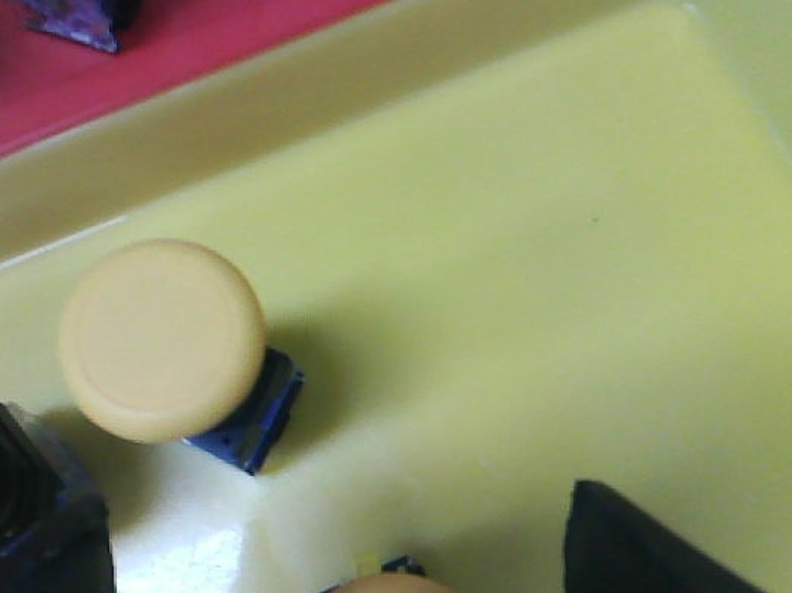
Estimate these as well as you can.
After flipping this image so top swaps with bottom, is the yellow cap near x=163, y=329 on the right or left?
left

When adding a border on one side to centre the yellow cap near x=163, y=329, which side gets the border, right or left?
left

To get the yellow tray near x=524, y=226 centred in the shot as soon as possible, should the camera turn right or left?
right

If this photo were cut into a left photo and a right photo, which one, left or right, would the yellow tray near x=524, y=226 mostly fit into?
right

